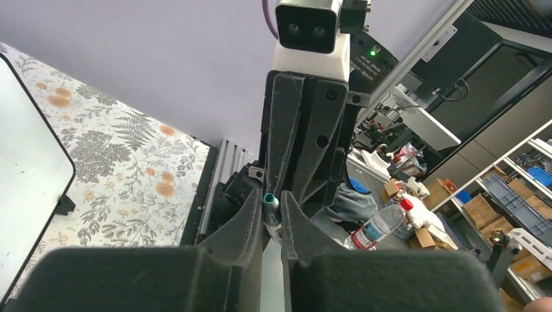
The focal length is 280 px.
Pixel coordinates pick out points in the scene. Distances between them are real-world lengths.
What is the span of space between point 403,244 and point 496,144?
2321 millimetres

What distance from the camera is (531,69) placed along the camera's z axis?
3.874 metres

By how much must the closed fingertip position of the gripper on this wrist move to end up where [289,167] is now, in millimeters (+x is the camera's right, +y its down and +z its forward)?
(11, -13, 40)

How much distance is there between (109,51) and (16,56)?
0.185 meters

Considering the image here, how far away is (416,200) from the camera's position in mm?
3454

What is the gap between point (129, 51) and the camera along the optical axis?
719 millimetres

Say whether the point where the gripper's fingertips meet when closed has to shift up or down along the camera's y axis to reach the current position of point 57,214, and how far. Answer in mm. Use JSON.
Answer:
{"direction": "down", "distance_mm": 69}

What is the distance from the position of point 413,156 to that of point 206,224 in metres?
4.198

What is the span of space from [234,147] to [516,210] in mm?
3630

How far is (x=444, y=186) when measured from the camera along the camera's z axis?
13.353 ft

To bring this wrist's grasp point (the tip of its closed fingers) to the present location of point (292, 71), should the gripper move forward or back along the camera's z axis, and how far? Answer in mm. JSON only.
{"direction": "forward", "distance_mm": 60}

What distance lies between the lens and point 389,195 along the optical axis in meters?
3.636

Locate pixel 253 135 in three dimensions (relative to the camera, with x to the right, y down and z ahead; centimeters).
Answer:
(-7.4, -7.4, 87.9)

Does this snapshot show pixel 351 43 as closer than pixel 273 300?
Yes

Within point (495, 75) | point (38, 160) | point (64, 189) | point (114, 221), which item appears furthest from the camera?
point (495, 75)

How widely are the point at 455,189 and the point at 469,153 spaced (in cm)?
60.3

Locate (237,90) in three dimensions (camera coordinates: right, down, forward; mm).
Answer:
(-113, -194, 793)

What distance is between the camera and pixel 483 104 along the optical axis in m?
4.117

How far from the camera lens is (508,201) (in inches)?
125.89

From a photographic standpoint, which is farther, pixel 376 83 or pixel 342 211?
pixel 342 211

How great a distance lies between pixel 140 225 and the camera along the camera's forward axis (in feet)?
1.652

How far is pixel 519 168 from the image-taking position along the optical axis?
3.365 metres

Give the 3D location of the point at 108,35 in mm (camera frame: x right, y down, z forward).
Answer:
(-424, -311, 695)

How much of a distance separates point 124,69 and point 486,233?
4.073 meters

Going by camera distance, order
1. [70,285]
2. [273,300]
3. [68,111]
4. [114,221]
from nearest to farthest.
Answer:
[70,285] < [114,221] < [273,300] < [68,111]

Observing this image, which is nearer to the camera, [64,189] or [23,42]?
[64,189]

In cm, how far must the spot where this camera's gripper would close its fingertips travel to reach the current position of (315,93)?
8.2
